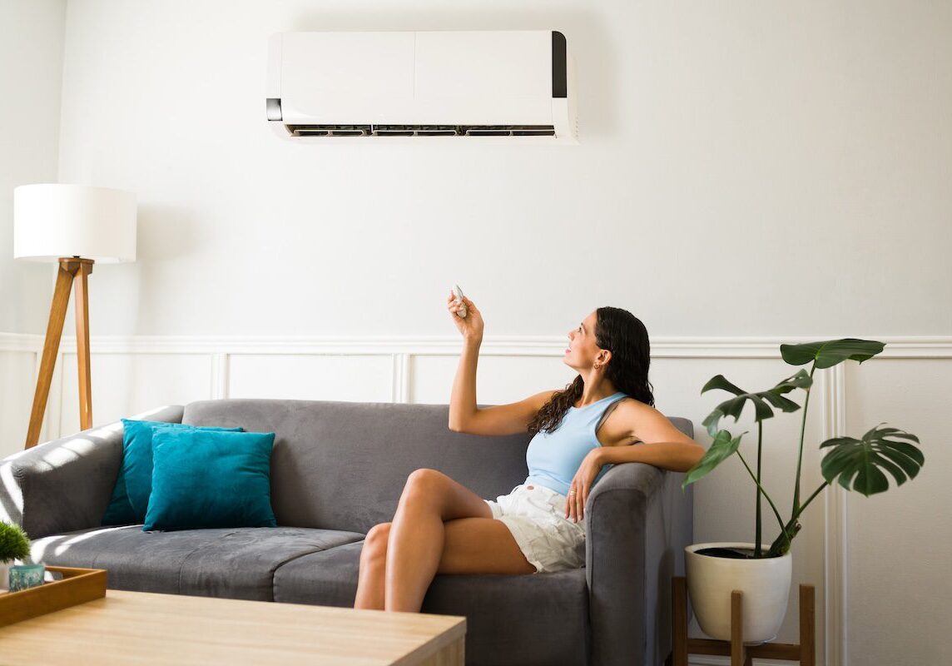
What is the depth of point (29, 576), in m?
1.580
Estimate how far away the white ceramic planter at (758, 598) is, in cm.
218.4
